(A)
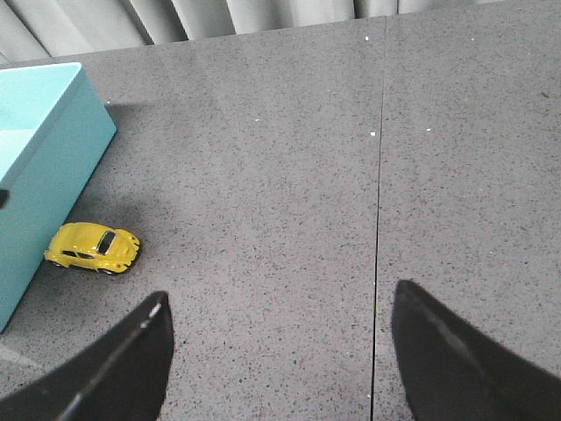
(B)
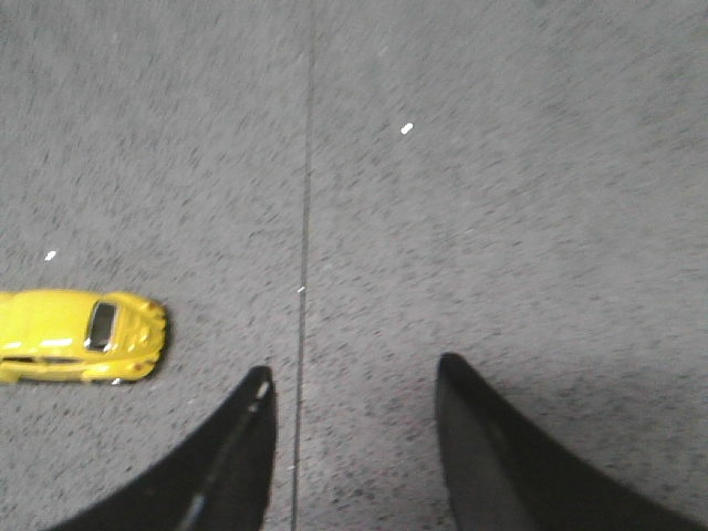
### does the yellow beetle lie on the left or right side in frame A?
left

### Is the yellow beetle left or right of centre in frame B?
left

